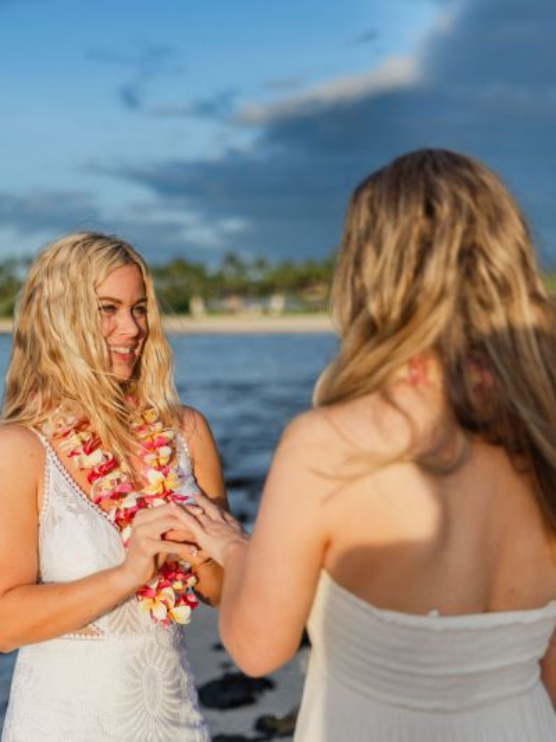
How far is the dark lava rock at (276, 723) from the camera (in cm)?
643.4
